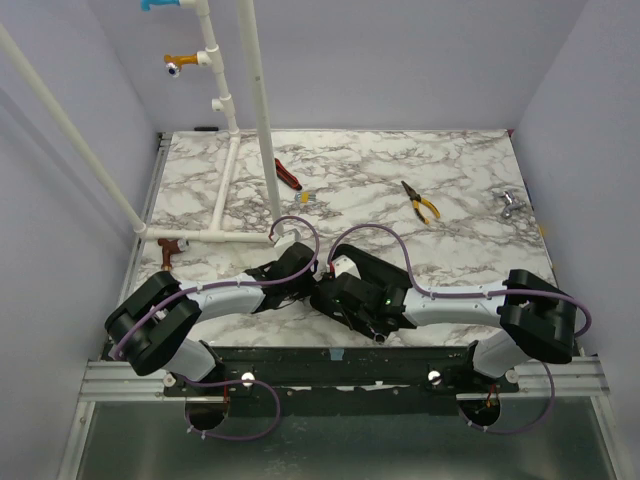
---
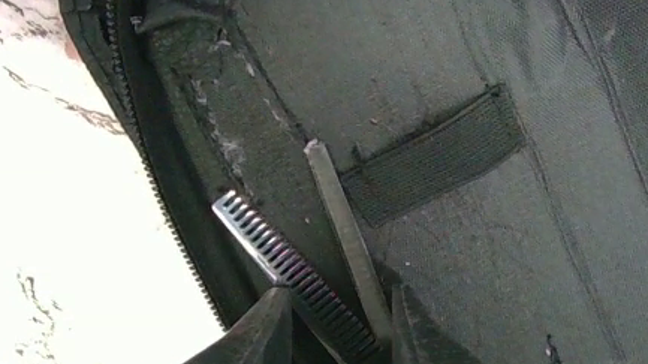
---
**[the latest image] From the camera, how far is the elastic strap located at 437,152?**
142 mm

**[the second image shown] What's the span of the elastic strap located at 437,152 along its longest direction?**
45 mm

